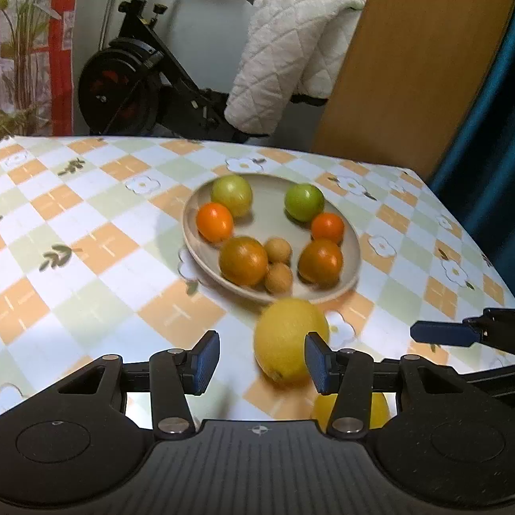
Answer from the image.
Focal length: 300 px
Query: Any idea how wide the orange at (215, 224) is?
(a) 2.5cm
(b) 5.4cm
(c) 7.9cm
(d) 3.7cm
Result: (d) 3.7cm
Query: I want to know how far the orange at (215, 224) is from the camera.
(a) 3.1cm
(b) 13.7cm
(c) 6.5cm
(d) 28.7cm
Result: (d) 28.7cm
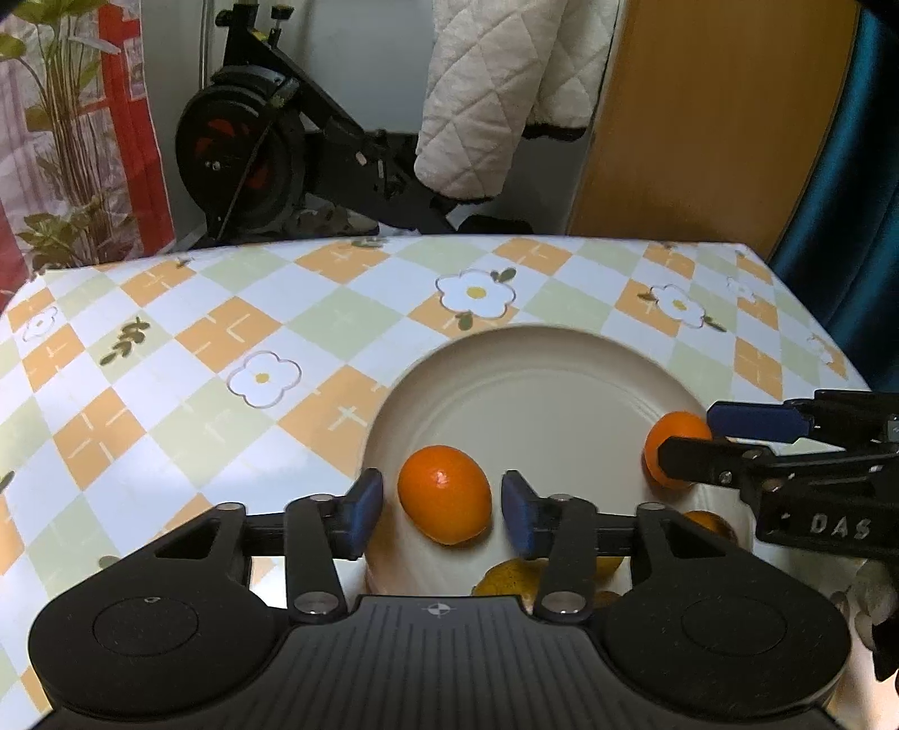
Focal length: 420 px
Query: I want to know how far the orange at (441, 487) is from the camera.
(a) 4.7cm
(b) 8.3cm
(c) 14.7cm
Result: (c) 14.7cm
